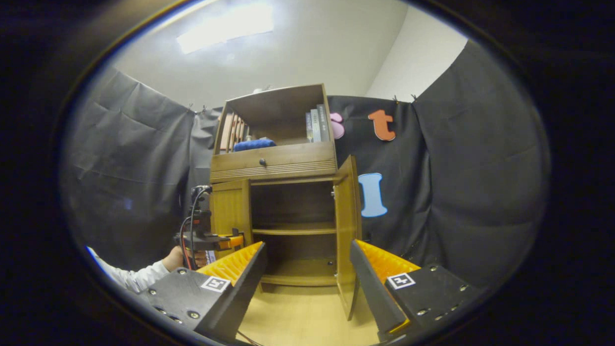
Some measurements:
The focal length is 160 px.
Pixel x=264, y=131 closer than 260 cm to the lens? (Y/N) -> Y
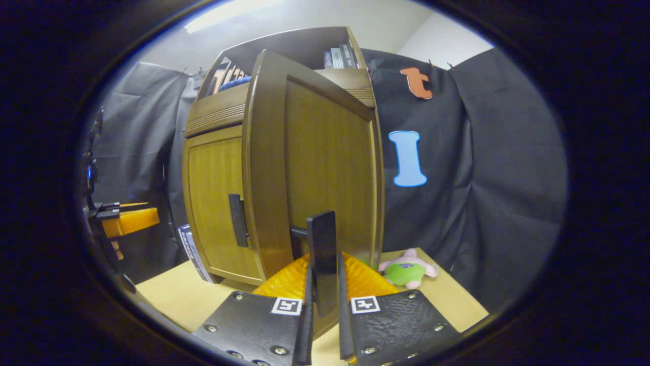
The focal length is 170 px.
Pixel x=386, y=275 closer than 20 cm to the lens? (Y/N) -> N
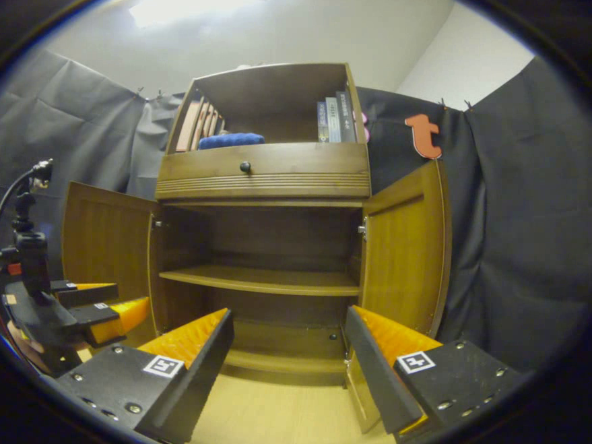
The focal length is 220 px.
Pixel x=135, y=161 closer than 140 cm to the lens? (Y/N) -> Y
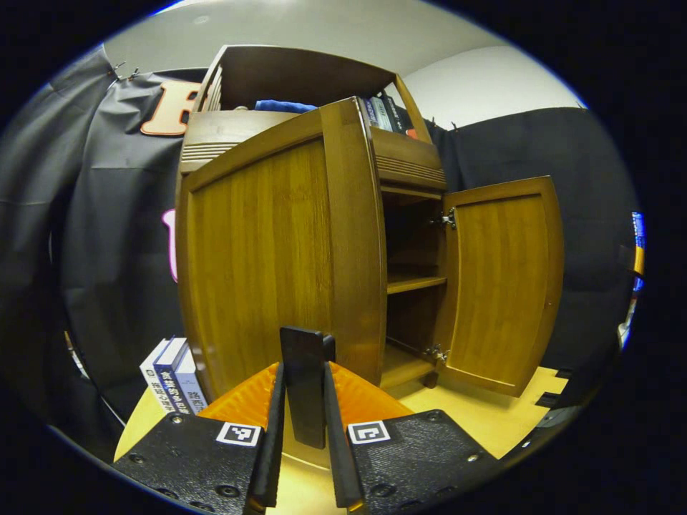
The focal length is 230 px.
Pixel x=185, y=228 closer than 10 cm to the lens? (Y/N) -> N
